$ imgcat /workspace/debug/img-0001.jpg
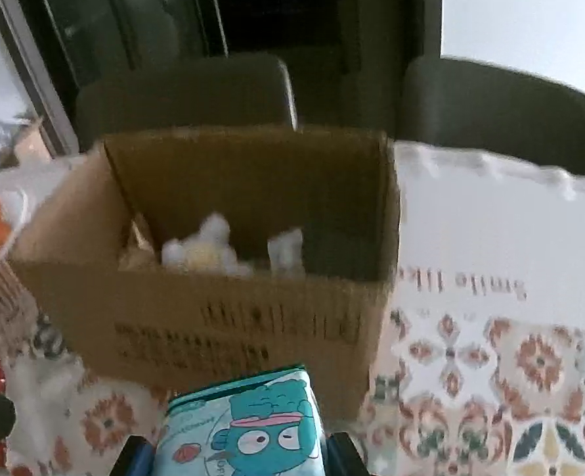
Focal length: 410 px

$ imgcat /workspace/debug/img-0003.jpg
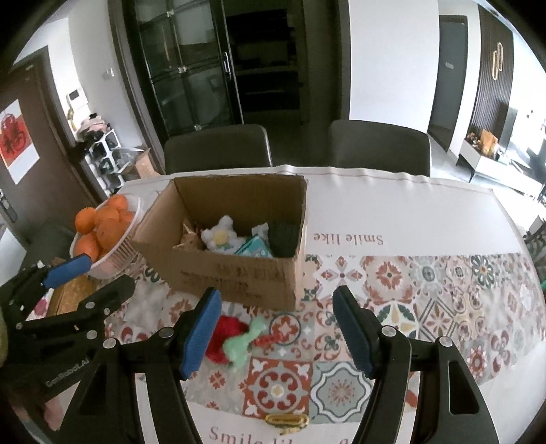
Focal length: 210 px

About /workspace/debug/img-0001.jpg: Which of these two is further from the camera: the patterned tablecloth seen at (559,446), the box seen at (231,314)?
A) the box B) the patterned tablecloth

B)

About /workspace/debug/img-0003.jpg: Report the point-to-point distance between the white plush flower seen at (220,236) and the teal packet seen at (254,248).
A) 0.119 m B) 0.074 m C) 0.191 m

B)

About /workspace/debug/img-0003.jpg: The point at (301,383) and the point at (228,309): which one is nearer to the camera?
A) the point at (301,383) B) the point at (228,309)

A)

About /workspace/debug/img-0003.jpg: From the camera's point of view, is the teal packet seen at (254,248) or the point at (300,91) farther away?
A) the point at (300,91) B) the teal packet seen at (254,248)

A)

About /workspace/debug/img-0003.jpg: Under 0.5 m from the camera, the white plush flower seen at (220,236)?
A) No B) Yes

B)

